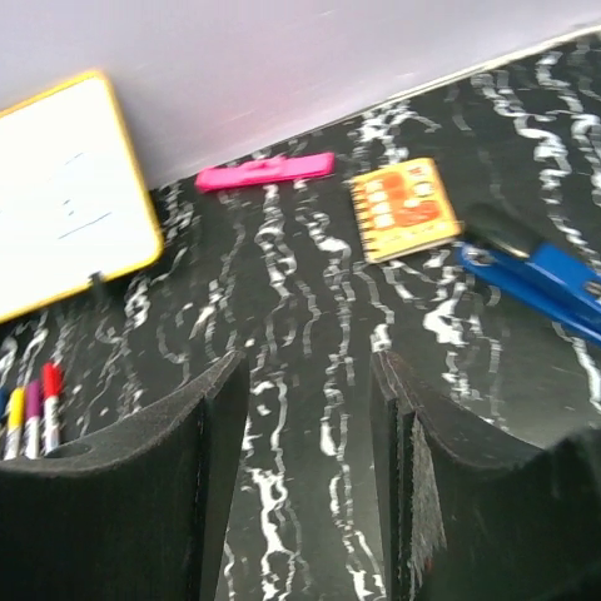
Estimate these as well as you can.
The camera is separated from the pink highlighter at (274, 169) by 54.2 cm.
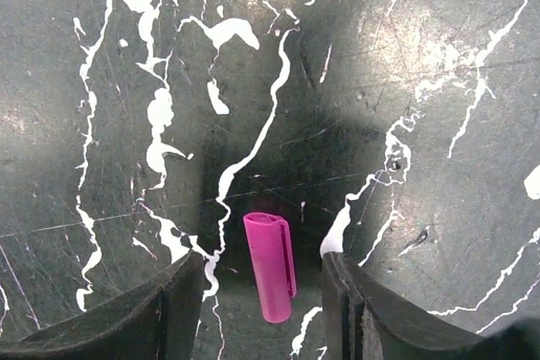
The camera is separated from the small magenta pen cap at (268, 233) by 13.9 cm.
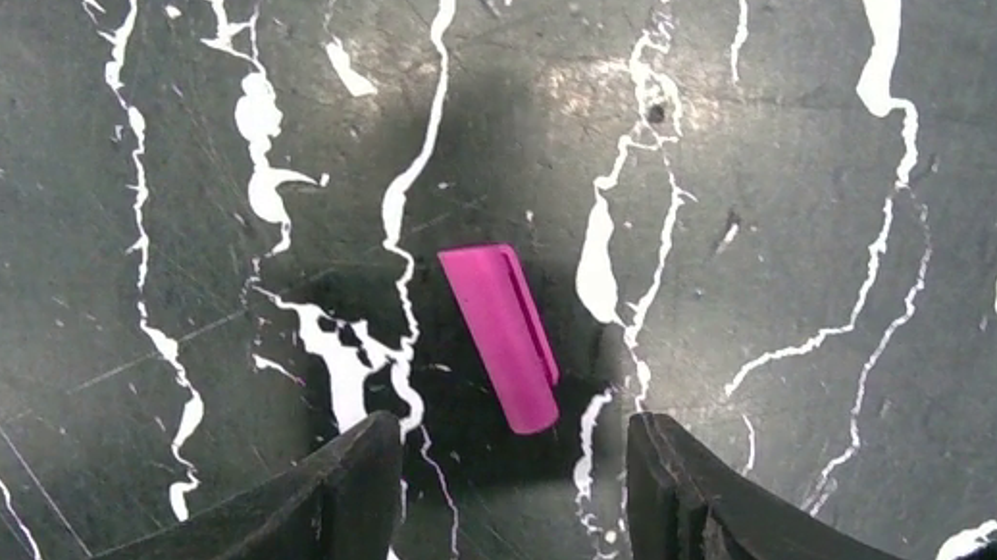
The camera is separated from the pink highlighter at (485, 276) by 15.1 cm.
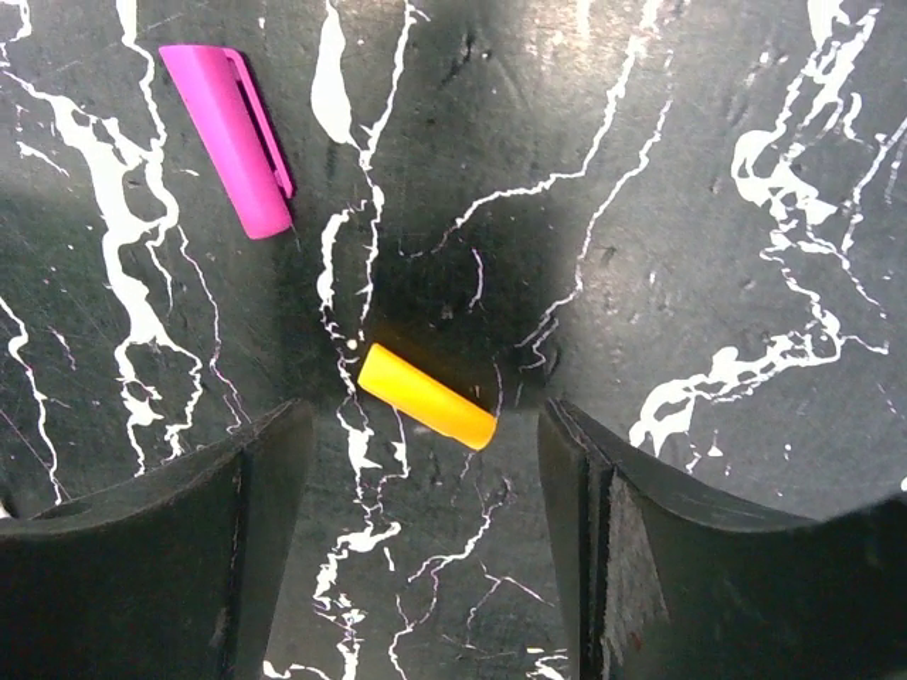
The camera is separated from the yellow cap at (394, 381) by 14.9 cm.
